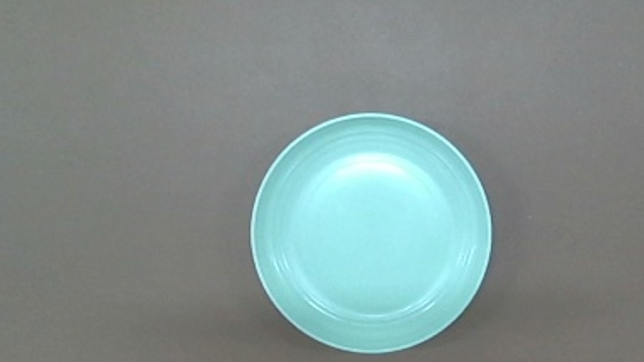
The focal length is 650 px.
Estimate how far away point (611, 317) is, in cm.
56.8
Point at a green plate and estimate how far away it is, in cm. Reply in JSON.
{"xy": [370, 229], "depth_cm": 55.3}
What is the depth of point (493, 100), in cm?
54.7
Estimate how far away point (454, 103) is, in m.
0.547
